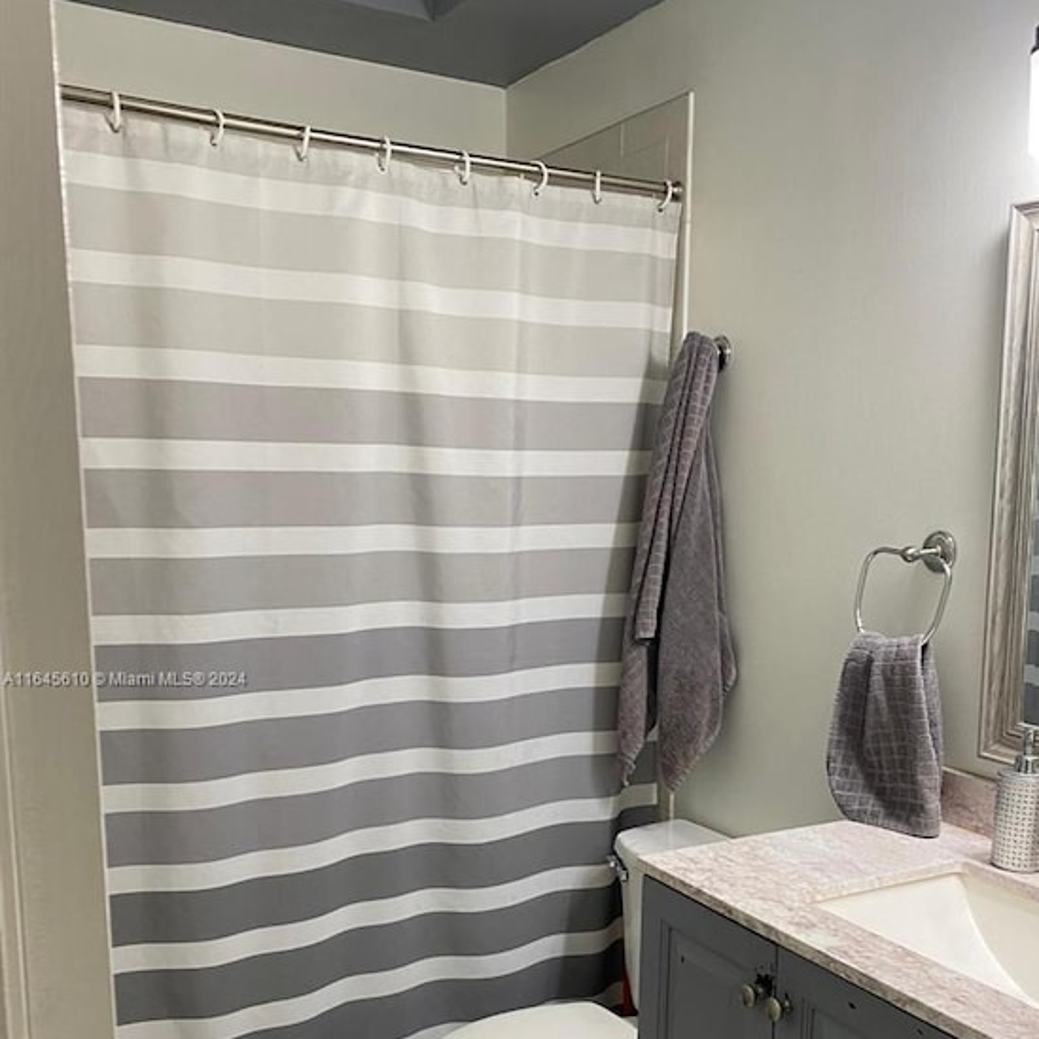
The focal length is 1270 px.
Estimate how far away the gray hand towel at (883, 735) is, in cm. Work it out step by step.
Edge pixels: (887, 636), (882, 828)
Real size ≈ 30.1 cm
Size in pixels = √((887 - 882)² + (828 - 636)²) = 192 px
Distance from the camera = focal length · real size / size in pixels = 1270 · 30.1 / 192 = 199.1 cm
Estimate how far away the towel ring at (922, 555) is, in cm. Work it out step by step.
Edge pixels: (928, 534), (928, 644)
Real size ≈ 17.4 cm
Size in pixels = 644 - 534 = 110 px
Distance from the camera = focal length · real size / size in pixels = 1270 · 17.4 / 110 = 200.9 cm
